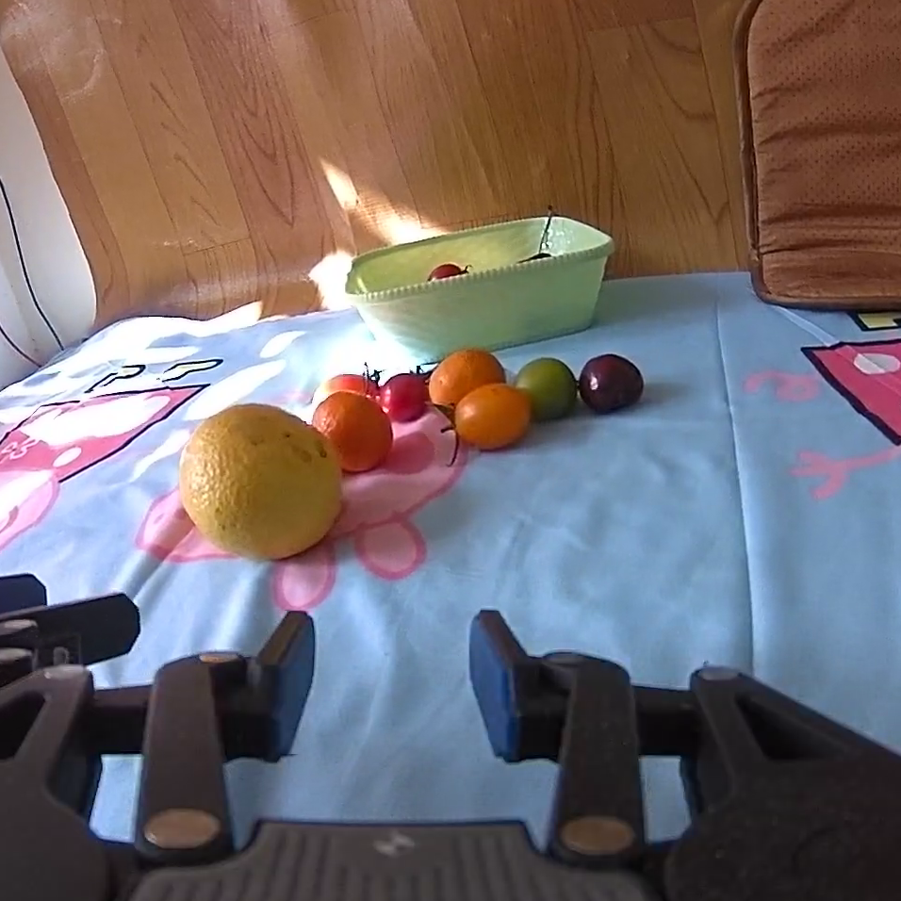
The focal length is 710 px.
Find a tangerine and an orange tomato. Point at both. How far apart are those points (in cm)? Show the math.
Tangerine: at (350, 420), depth ≈ 31.9 cm
Orange tomato: at (491, 420), depth ≈ 31.0 cm
Offset in the image plane ≈ 6.3 cm
Depth offset = 31.9 - 31.0 = 0.9 cm
Straight-line distance = √(offset in the image plane² + depth offset²) = √(6.3² + 0.9²) = 6.4 cm
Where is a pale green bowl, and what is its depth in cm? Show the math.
Location: (507, 301)
Edges: (361, 314), (605, 264)
Apparent size = √((605 - 361)² + (314 - 264)²) = 249 px
Real size ≈ 15.2 cm
Depth = focal length × real size / apparent size = 710 × 15.2 / 249 = 43.3 cm
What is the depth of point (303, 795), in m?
0.183
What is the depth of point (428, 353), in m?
0.433
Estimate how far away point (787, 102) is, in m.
0.415
